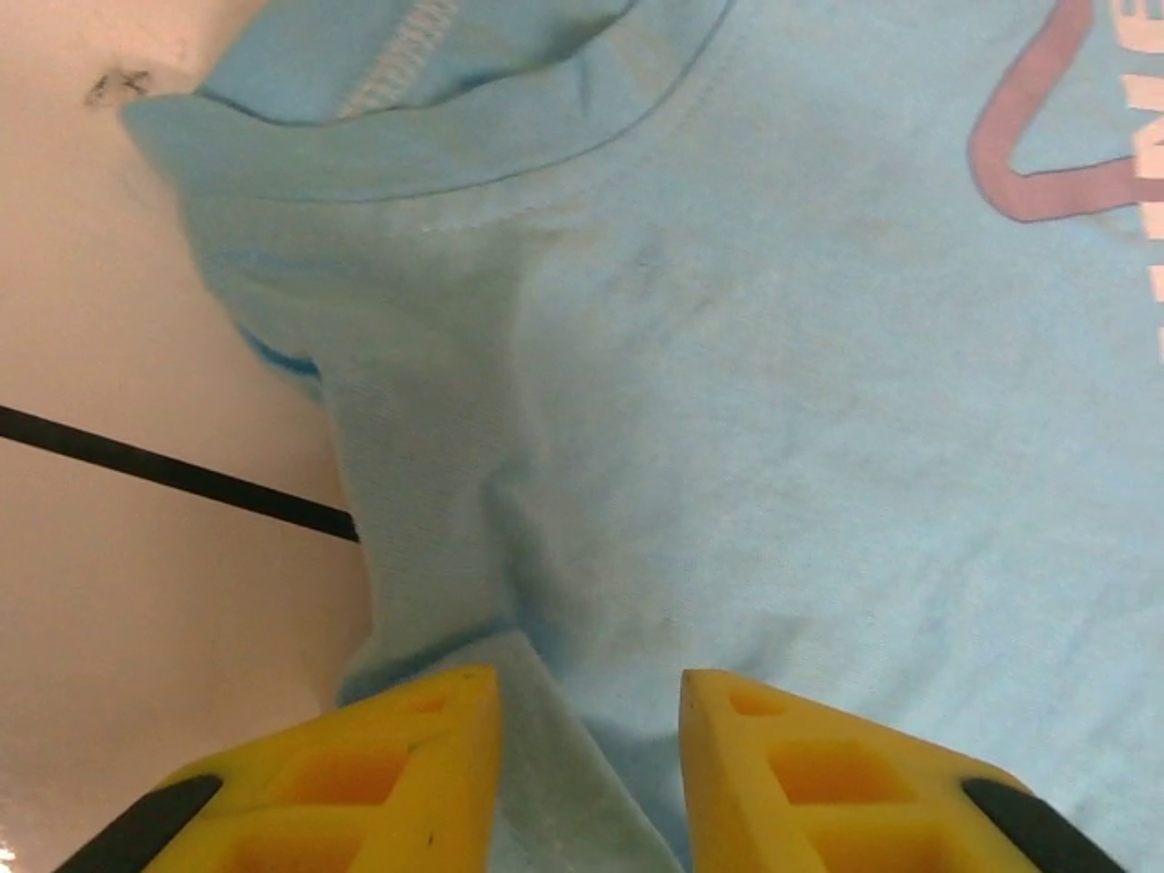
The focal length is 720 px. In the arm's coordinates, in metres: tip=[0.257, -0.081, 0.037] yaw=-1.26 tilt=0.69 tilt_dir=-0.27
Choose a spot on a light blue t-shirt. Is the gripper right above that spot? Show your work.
Light blue t-shirt: at (717, 337)
Spot straight below the gripper: (539, 674)
Error right in the picture ≈ 0.039 m
Error up in the picture ≈ 0.058 m
Picture right, in the arm's axes = (cos(yaw), sin(yaw)) = (cos(-1.26), sin(-1.26)) = (0.306, -0.952)
Picture up, in the arm's axes = (-sin(yaw), cos(yaw)) = (0.952, 0.306)
Move = error right · picture right + error up · picture up = 0.039 · (0.306, -0.952) + 0.058 · (0.952, 0.306) = (0.067, -0.019) m
Goal = tip + move = (0.257, -0.081) + (0.067, -0.019) = (0.324, -0.100) m
Distance to move = √(0.067² + (-0.019)²) = 0.070 m
Lined up (within 0.02 m)? 0.070 ≥ 0.02, so no
